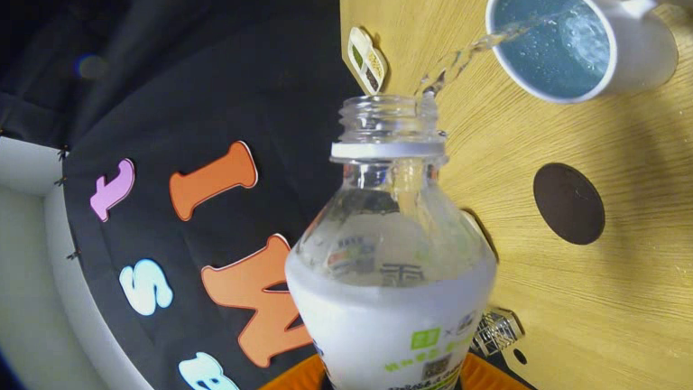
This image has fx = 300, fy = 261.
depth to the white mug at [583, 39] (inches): 4.8
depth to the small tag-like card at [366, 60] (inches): 21.5
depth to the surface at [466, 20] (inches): 9.7
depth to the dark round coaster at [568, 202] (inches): 9.5
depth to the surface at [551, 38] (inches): 5.0
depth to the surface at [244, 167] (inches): 31.5
